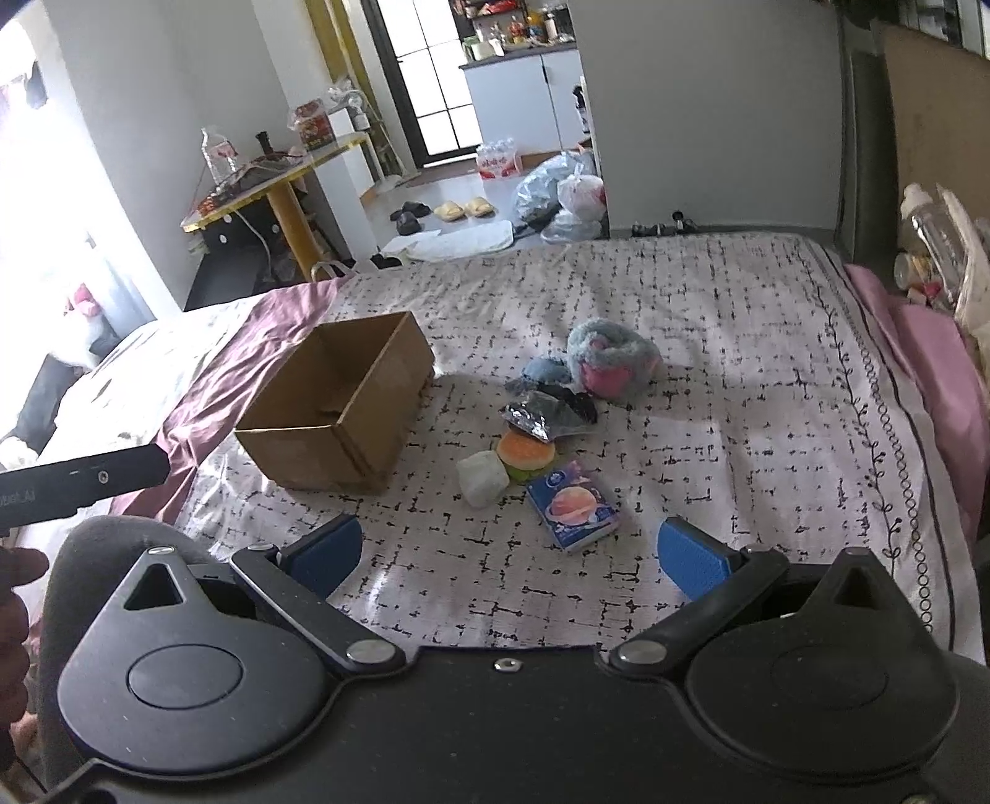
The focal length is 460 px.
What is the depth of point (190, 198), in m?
1.400
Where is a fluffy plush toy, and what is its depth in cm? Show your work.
Pixel: (613, 361)
Edge pixels: (568, 339), (649, 381)
Span in the image = √((649 - 568)² + (381 - 339)²) = 91 px
Actual span ≈ 9.1 cm
Distance from the camera = focal length × actual span / span in the image = 460 × 9.1 / 91 = 46.0 cm
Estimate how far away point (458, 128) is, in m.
2.871
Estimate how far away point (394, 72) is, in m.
2.556
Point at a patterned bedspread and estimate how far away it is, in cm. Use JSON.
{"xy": [781, 428], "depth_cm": 38.0}
